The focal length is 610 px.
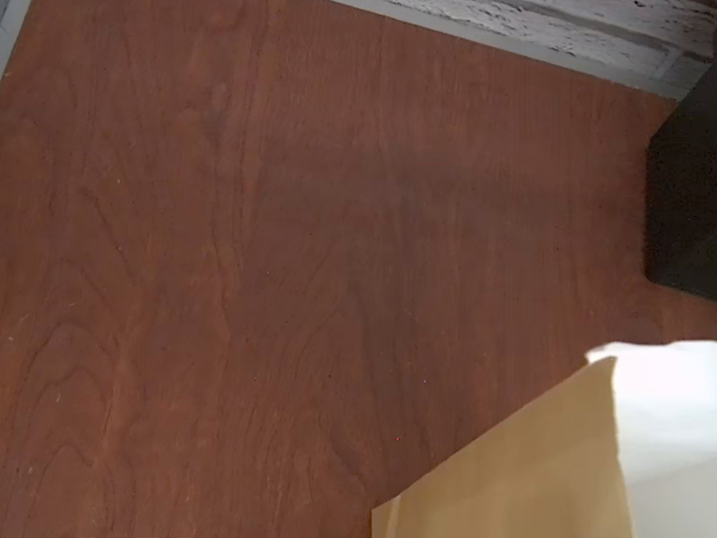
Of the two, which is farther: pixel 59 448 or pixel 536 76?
pixel 536 76

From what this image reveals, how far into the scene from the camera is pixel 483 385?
428 mm

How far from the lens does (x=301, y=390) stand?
0.40 m

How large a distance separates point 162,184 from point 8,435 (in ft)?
0.61

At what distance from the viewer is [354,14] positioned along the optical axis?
22.16 inches

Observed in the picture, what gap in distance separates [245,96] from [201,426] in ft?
0.82

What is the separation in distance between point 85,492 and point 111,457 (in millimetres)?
23

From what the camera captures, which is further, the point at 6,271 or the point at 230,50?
the point at 230,50

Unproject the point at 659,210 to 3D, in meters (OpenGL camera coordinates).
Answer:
(0.247, 0.042, -0.500)

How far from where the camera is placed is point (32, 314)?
1.290ft

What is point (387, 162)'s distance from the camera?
1.642 feet

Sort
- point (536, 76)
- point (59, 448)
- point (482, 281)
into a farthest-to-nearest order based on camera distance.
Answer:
point (536, 76) > point (482, 281) > point (59, 448)

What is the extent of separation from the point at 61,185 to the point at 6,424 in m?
0.16

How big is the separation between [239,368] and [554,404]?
0.26 meters

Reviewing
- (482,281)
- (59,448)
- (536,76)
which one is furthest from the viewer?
(536,76)

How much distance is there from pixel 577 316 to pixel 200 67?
34.7cm

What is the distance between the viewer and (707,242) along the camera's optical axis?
42.5 centimetres

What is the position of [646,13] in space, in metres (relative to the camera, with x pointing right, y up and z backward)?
(0.259, 0.209, -0.568)

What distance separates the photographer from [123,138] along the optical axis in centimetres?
46.3

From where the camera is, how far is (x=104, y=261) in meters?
0.42

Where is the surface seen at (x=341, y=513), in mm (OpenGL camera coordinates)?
(-11, -146, -370)

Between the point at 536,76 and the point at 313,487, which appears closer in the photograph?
the point at 313,487

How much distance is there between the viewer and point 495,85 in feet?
1.83
